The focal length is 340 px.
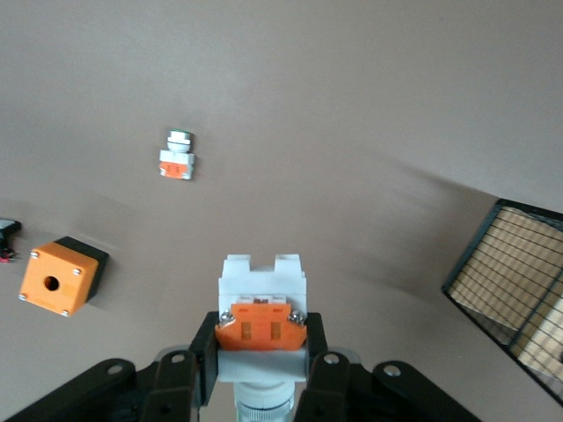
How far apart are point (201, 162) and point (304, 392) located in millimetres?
416

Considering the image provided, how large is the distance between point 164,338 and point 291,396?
43.9 centimetres

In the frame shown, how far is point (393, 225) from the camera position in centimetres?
48.6

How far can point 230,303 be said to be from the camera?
0.142m

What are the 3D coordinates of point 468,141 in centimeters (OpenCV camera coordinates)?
(25.1, -9.9, 46.1)

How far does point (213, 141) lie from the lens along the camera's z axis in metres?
0.466

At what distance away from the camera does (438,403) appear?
93mm

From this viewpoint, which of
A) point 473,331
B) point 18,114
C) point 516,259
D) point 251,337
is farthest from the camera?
point 473,331

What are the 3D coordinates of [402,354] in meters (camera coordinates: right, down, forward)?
(0.184, 0.219, 0.529)

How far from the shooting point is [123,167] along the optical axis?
1.559 ft

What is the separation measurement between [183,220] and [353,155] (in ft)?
0.841

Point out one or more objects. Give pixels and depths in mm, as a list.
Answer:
- white-and-orange red button [260,317]: 137 mm

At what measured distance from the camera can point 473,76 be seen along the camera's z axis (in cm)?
44.4

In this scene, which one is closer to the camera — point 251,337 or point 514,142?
point 251,337

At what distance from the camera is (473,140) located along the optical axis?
46.0 centimetres

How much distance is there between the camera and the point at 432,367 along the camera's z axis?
0.533 meters

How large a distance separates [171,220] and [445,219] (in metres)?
0.393

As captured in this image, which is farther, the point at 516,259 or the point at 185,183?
the point at 185,183
